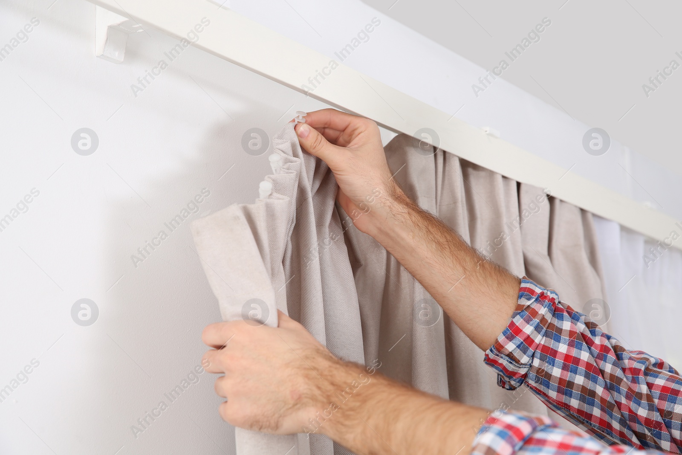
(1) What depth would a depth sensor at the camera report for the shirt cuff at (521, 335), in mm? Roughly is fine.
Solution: approximately 795 millimeters
